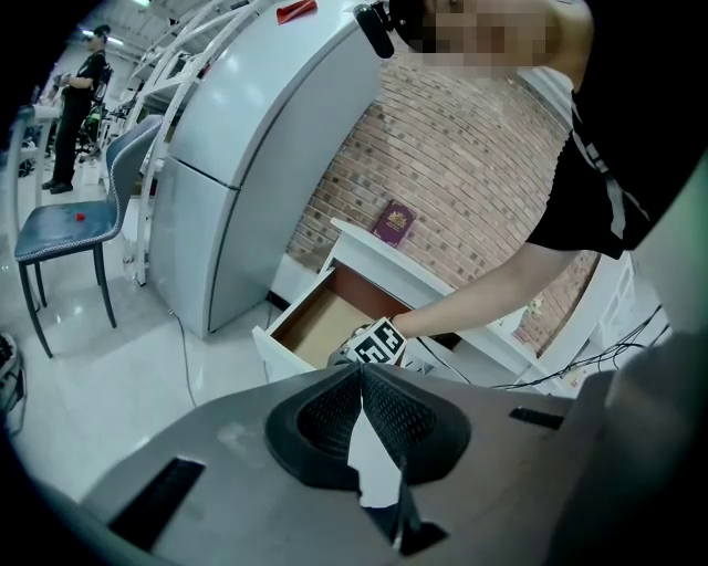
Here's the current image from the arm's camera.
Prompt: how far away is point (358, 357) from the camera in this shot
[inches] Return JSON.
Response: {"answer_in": 11.5}

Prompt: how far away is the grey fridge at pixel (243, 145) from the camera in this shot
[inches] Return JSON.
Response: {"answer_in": 12.7}

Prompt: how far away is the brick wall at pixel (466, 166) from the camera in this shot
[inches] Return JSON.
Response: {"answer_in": 28.7}

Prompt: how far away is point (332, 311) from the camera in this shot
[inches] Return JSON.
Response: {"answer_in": 19.5}

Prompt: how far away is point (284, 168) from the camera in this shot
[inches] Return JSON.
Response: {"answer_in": 20.4}

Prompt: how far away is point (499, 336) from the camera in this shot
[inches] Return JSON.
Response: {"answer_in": 14.2}

